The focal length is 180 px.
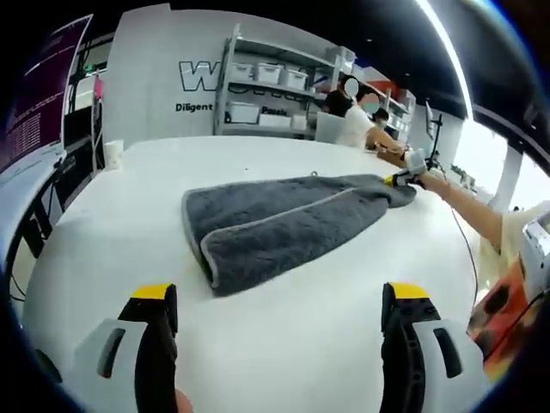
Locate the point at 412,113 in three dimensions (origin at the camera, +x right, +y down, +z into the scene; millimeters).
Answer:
(3858, -2671, 3656)

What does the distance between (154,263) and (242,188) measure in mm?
217

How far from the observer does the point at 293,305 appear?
0.165 m

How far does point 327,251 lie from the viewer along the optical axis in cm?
24.6

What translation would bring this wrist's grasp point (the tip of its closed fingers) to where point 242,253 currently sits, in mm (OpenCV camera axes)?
(-38, 2, 71)

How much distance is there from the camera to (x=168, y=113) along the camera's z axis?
190.2 cm

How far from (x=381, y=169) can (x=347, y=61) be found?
2.464m

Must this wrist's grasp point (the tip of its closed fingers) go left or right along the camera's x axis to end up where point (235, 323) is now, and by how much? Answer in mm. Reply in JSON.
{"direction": "left", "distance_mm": 37}

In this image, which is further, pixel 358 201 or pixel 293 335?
pixel 358 201

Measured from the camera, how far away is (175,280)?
0.163 m

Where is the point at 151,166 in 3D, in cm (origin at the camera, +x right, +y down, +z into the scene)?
(-37.8, -11.8, 43.6)

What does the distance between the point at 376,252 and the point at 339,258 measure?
74 millimetres

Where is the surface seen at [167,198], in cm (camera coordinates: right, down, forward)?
(-21.4, -1.5, 30.2)

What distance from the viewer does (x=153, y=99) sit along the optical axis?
1.661 metres

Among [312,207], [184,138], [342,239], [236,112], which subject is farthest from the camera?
[236,112]

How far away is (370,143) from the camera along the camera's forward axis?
5.062 feet

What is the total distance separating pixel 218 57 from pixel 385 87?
4037 millimetres

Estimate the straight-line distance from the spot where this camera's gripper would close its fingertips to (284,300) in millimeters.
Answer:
65

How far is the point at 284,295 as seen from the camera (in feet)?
0.574

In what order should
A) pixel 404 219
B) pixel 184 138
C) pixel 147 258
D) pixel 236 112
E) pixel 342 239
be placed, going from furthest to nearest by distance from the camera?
pixel 236 112, pixel 184 138, pixel 404 219, pixel 342 239, pixel 147 258

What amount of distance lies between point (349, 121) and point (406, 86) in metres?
4.403

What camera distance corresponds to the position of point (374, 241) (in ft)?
0.920

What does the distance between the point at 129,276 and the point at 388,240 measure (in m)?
0.401

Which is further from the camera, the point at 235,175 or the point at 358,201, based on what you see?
the point at 235,175

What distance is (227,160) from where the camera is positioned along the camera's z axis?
0.544 meters

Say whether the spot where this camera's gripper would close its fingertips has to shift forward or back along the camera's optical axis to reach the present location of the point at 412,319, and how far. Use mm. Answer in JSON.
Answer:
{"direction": "back", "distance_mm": 65}

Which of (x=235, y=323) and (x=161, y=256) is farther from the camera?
(x=161, y=256)
